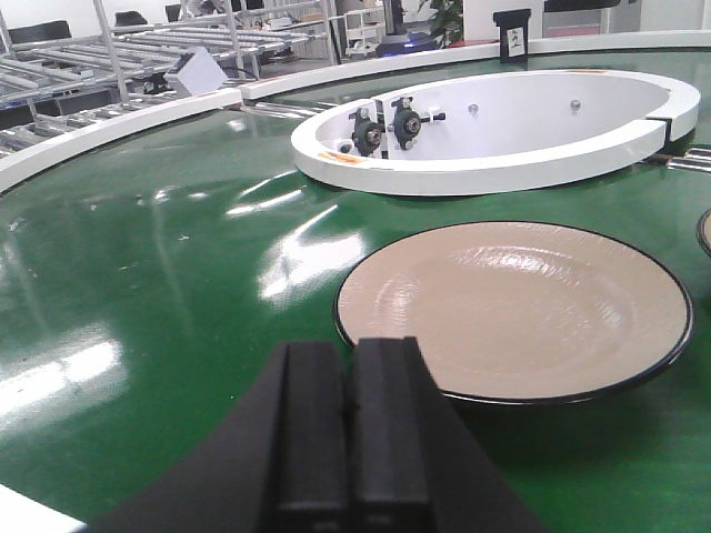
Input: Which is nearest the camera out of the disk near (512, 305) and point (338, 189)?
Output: The disk near (512, 305) is closest.
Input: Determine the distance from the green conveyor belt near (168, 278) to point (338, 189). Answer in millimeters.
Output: Close to 260 millimeters.
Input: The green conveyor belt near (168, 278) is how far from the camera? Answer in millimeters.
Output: Roughly 545 millimeters from the viewpoint.
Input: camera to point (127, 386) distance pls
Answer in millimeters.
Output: It's roughly 392 millimeters from the lens.
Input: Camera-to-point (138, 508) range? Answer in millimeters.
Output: Approximately 68 millimeters.
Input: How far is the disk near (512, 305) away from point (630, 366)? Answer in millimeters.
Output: The distance is about 96 millimeters.
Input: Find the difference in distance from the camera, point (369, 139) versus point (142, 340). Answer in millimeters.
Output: That's about 580 millimeters.
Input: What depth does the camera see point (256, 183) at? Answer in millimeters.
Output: The depth is 783 millimeters.
